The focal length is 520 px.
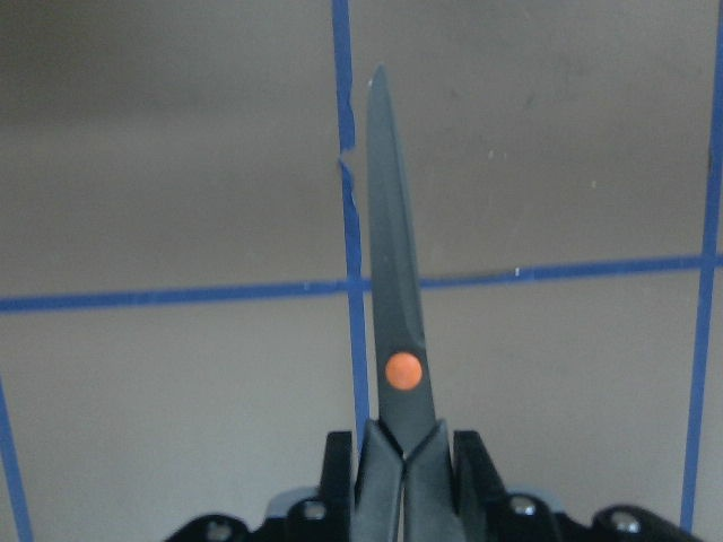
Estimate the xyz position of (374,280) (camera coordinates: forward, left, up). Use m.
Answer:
(0.152, -0.003, -0.002)

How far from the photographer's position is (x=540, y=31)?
0.32 meters

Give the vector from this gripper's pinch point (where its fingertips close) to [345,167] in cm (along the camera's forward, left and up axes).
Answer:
(16.4, 2.3, 12.3)

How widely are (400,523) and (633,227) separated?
27.5cm

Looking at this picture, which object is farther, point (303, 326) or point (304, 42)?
point (303, 326)

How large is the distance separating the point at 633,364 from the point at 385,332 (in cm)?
28.3

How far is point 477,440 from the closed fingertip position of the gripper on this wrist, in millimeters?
25

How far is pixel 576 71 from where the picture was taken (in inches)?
12.68

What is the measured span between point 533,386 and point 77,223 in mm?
314

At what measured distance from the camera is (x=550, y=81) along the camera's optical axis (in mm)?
322

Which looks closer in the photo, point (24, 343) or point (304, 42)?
point (304, 42)

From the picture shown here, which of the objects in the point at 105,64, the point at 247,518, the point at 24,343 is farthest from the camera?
the point at 247,518

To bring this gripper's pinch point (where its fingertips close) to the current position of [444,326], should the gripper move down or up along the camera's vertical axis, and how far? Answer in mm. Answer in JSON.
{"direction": "up", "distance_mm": 22}

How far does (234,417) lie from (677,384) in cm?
30.7

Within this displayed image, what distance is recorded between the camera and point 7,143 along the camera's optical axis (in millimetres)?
309

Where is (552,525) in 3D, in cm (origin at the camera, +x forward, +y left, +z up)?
(10.6, -3.9, -5.1)

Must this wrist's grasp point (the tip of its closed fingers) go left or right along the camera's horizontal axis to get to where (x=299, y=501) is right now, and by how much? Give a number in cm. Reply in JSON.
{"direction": "left", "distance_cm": 2.6}

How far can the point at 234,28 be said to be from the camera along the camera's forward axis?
1.001 feet

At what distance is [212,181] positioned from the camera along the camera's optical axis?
0.32m

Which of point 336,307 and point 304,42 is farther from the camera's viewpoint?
point 336,307

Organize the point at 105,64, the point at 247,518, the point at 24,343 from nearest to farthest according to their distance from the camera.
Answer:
the point at 105,64 → the point at 24,343 → the point at 247,518

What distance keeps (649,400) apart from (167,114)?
0.37m

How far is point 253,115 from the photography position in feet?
1.03

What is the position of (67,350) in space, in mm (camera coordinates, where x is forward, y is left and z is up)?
(335, 189, -50)

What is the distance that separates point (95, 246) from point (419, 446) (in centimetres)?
26.0

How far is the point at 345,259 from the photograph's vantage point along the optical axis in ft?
1.10

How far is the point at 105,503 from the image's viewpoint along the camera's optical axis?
0.36m
